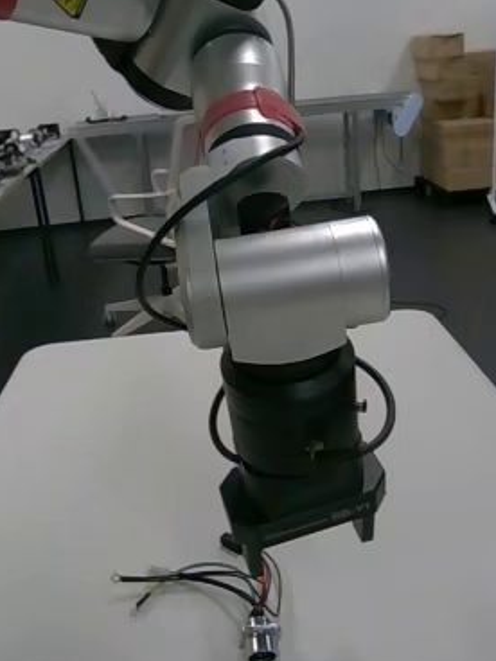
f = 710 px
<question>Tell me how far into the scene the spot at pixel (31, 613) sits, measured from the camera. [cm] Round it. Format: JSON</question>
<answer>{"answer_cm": 67}</answer>
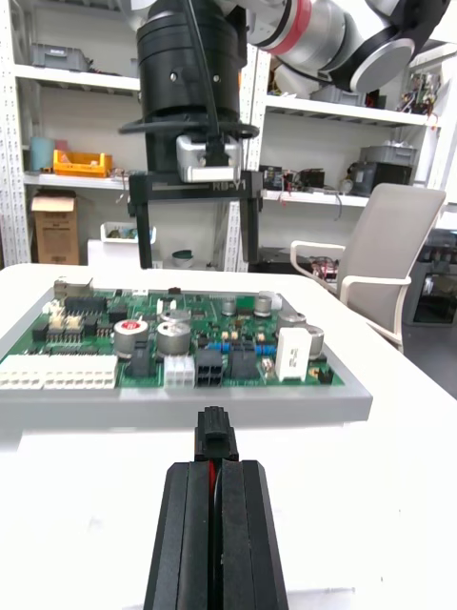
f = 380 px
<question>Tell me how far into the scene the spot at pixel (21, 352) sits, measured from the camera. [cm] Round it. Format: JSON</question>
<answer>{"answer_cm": 20}</answer>
